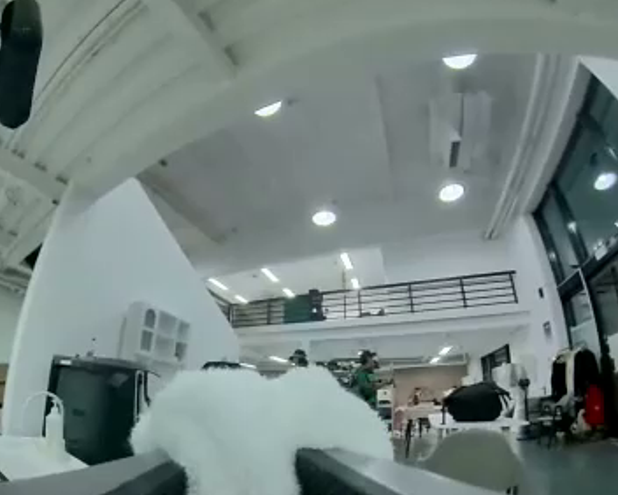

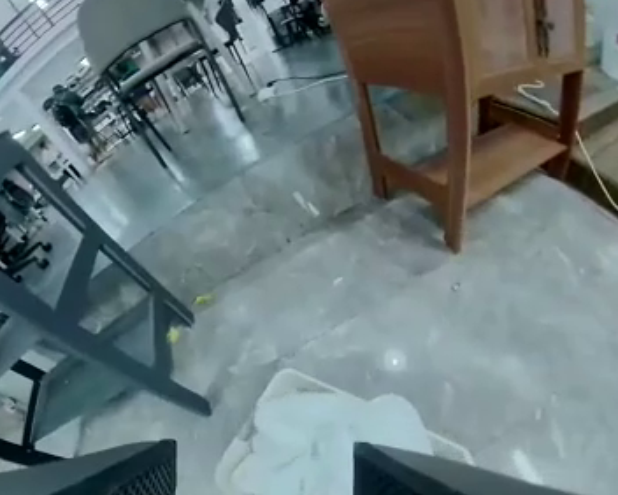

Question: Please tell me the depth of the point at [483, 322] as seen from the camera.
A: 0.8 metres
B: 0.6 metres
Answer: B: 0.6 metres

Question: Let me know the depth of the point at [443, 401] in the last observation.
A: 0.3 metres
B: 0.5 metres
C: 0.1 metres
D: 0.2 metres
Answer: B: 0.5 metres

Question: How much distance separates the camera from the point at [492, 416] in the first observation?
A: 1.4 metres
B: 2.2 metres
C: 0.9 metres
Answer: A: 1.4 metres

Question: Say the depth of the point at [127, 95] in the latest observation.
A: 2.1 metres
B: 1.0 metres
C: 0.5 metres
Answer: B: 1.0 metres

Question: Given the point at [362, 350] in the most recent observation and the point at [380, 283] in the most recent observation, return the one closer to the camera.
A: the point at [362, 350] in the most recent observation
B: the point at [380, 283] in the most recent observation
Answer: A: the point at [362, 350] in the most recent observation

